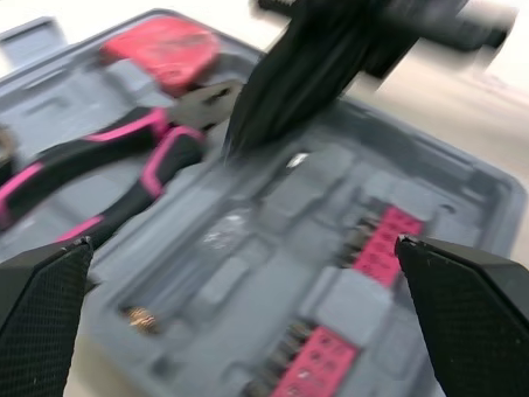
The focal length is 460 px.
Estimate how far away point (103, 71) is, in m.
0.262
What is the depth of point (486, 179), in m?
0.238
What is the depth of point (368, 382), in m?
0.162
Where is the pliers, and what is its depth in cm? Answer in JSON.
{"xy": [106, 160], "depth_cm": 22.0}
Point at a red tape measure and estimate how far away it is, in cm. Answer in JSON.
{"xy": [159, 50], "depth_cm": 27.6}
